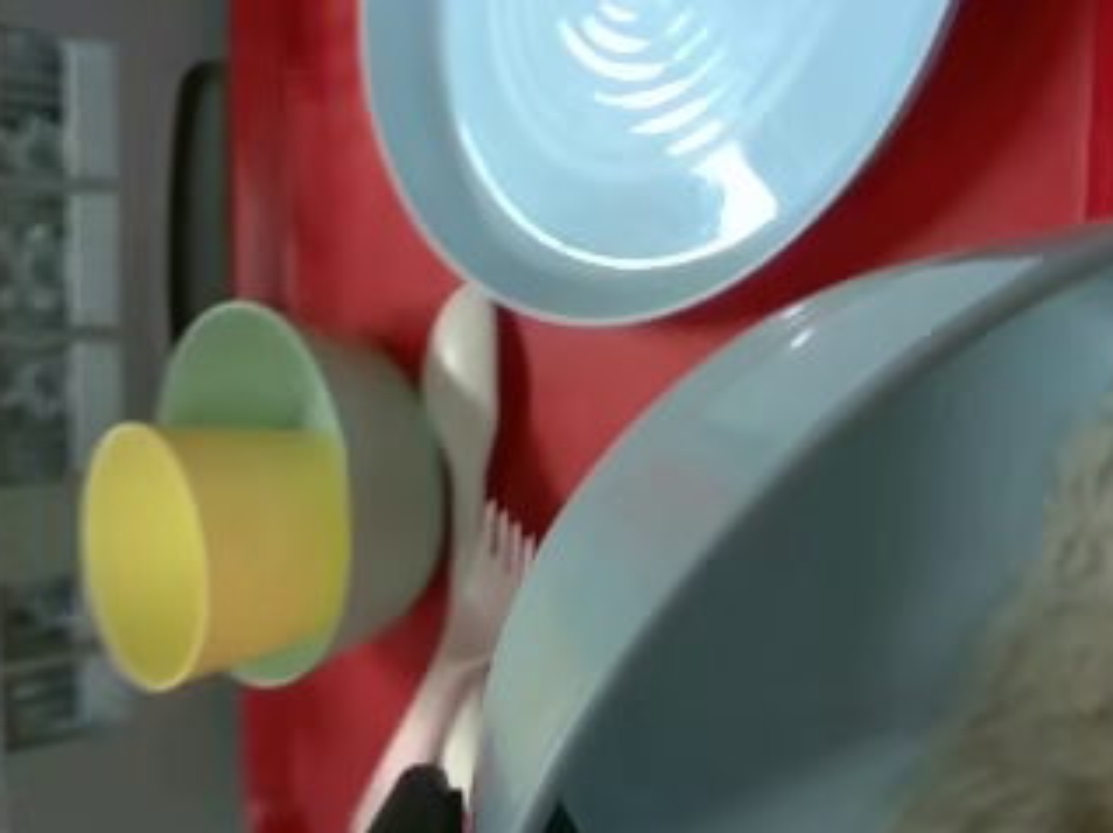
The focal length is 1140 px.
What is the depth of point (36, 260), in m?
0.390
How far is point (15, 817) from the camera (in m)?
0.399
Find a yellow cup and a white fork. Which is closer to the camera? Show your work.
Yellow cup: pixel (215, 516), depth ≈ 29.6 cm
White fork: pixel (425, 722), depth ≈ 34.7 cm
Depths: 29.6 < 34.7
Answer: yellow cup
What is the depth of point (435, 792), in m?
0.085
